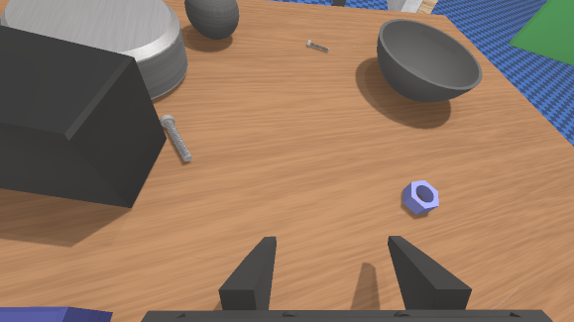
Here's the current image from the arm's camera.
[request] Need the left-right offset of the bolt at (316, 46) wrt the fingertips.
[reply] About 0.6 centimeters left.
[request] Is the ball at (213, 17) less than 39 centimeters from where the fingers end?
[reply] yes
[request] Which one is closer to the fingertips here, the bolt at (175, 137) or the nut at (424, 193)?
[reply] The closer one is the nut.
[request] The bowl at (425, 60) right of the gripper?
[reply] yes
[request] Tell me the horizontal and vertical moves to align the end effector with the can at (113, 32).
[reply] Shift 12.0 centimeters left and 9.9 centimeters up.
